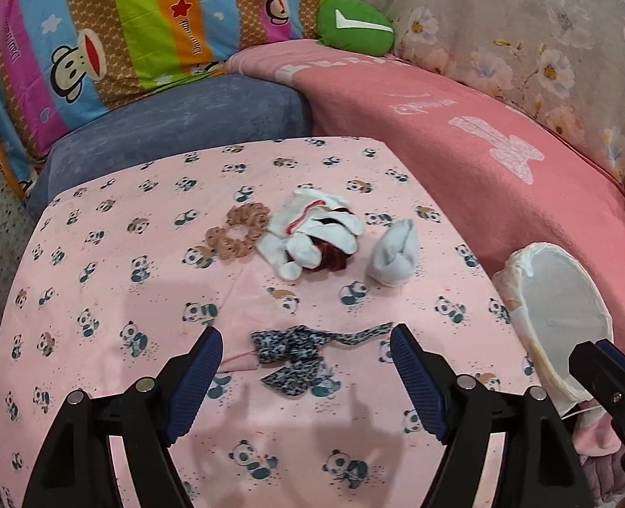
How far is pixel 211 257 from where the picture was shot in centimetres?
26.8

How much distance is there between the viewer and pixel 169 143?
1.583 ft

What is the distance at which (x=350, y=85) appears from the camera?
0.56 meters

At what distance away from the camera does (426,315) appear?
0.24m

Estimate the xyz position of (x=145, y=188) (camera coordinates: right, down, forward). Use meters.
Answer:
(-0.245, -0.097, 0.339)

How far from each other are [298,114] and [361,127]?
223 mm

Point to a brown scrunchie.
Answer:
[235, 233]

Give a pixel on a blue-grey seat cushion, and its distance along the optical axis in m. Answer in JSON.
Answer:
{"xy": [168, 135], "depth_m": 0.484}

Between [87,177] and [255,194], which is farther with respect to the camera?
[87,177]

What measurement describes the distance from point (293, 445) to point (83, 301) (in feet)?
0.86

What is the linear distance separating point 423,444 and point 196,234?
1.006 ft

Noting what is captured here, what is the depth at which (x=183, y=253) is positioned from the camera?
0.27 meters

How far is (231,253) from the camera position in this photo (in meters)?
0.26

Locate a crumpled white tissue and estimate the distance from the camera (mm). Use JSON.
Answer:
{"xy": [392, 250], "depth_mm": 224}

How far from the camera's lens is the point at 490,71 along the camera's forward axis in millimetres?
681

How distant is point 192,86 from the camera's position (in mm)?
707

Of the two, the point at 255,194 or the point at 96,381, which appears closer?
the point at 96,381

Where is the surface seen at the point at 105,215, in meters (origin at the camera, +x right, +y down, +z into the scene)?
(-0.297, -0.057, 0.306)

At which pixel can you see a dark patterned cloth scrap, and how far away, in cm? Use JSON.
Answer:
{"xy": [297, 356], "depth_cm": 19.7}

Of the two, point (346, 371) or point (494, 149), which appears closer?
point (346, 371)

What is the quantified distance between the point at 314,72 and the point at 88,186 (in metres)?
0.61

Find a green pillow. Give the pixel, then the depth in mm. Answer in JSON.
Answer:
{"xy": [354, 25], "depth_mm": 831}

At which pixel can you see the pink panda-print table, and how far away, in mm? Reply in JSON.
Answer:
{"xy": [124, 277], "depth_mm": 244}
